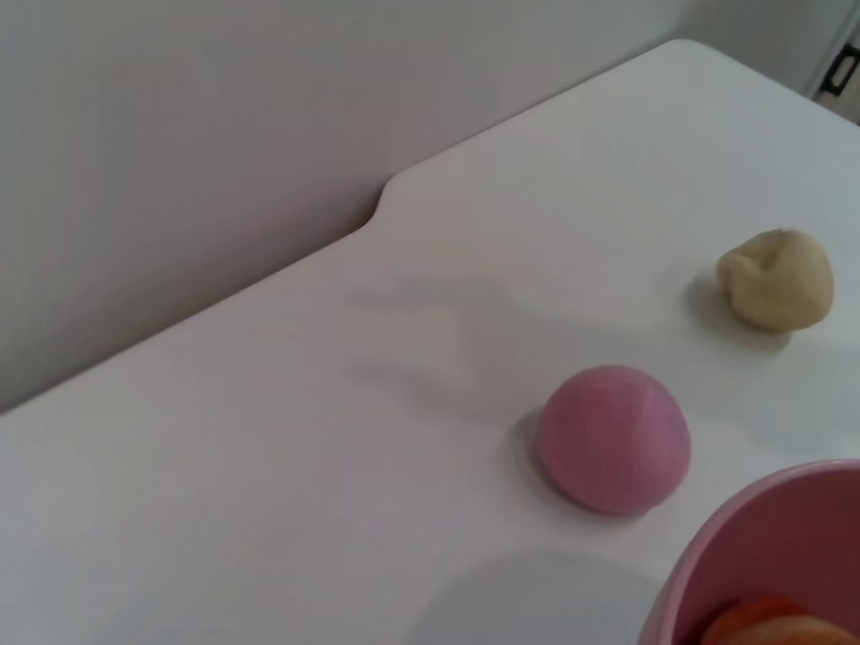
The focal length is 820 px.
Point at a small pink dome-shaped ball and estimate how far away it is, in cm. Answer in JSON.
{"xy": [614, 437], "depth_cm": 33.1}
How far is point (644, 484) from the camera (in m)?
0.33
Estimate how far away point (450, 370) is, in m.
0.39
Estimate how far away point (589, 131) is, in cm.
57.9
